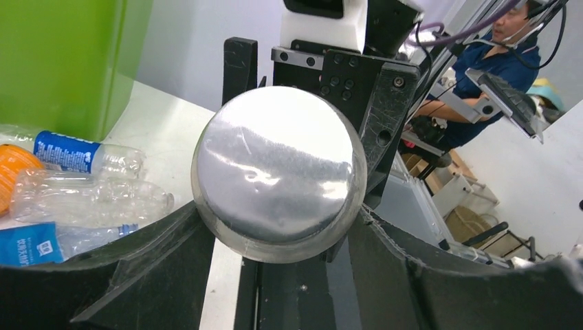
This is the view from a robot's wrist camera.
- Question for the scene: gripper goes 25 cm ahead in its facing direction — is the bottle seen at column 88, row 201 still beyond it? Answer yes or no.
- No
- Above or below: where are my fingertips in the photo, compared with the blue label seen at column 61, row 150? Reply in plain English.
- In the photo, the fingertips are below the blue label seen at column 61, row 150.
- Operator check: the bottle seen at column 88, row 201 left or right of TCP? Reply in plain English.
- Going by the photo, left.
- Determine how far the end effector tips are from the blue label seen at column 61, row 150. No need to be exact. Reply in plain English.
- The fingertips are 42 cm from the blue label seen at column 61, row 150.
